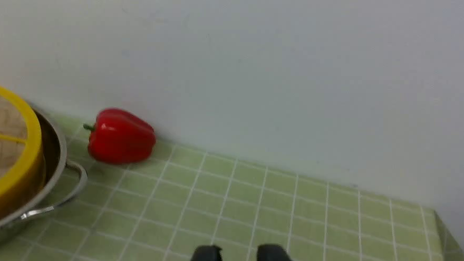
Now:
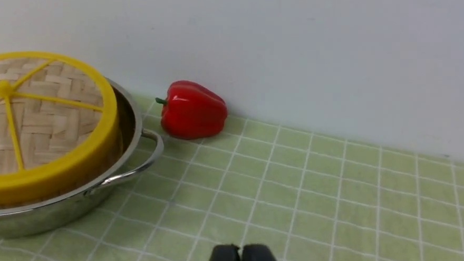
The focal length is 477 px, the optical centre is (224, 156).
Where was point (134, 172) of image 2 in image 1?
[55, 207]
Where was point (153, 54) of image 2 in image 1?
[82, 78]
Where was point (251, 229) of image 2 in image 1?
[169, 256]
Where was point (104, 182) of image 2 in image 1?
[23, 217]
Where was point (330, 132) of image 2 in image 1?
[252, 160]
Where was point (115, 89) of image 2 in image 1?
[40, 117]
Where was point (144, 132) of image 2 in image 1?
[68, 163]
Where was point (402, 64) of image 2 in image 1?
[315, 103]
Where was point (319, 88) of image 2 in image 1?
[241, 119]
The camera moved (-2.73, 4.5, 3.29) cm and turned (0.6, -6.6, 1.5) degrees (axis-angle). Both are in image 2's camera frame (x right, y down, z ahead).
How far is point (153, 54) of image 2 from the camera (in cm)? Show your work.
Match in image 1: (82, 78)
Lens distortion: small
Without the rotation = (82, 78) rotated by (-0.6, 6.6, -1.5) degrees = (138, 88)
Shift in y = 88 - 54 = 34 px
Pixels from centre = 88 - 156 = -68 px
Depth = (focal length * move down - pixels from centre * move ahead) / shift = (477 * 4.5 - (-68) * 3.29) / 34 = (2146.5 - (-223.72)) / 34 = 2370.22 / 34 = 69.7 cm
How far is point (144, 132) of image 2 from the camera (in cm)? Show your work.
Match in image 1: (68, 163)
Lens distortion: small
Without the rotation = (68, 163) rotated by (-0.6, 6.6, -1.5) degrees = (127, 171)
Shift in y = 171 - 132 = 39 px
Pixels from centre = 171 - 156 = 15 px
Depth = (focal length * move down - pixels from centre * move ahead) / shift = (477 * 4.5 - 15 * 3.29) / 39 = (2146.5 - 49.35) / 39 = 2097.15 / 39 = 53.8 cm
